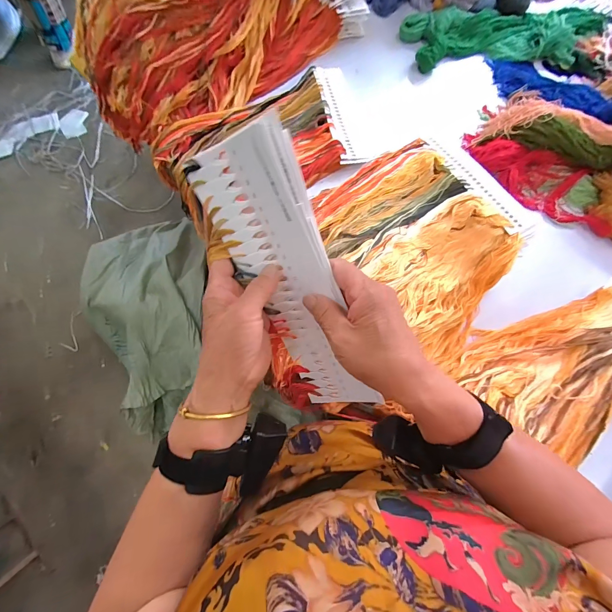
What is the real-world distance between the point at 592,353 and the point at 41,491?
1609 mm

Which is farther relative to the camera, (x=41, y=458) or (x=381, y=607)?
(x=41, y=458)

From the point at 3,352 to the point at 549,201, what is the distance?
188.0cm

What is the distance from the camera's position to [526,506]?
24.5 centimetres

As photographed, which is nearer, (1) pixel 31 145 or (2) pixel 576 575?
(2) pixel 576 575

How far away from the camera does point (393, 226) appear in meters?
0.568

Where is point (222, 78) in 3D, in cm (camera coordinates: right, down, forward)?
(-19.0, -52.1, 71.8)

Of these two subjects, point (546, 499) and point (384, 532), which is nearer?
point (384, 532)

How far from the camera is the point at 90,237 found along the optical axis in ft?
4.646

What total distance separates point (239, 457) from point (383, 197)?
49.4 centimetres

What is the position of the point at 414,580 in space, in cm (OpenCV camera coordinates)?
(5.6, 14.3, 16.3)

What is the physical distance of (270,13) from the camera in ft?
2.322

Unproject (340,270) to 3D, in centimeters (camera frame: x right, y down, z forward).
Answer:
(2.8, -2.8, 25.1)

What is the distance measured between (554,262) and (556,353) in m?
0.261

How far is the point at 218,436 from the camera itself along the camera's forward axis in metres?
0.251

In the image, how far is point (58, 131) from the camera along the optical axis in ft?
5.035

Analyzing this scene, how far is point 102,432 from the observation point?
4.050 ft

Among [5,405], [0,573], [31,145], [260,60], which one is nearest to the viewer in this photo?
[260,60]

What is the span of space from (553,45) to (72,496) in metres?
2.026

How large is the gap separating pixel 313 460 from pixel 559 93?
95.5cm

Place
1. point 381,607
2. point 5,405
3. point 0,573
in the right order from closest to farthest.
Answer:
point 381,607 → point 0,573 → point 5,405

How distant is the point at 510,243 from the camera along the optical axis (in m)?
0.536

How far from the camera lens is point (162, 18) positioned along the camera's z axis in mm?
621
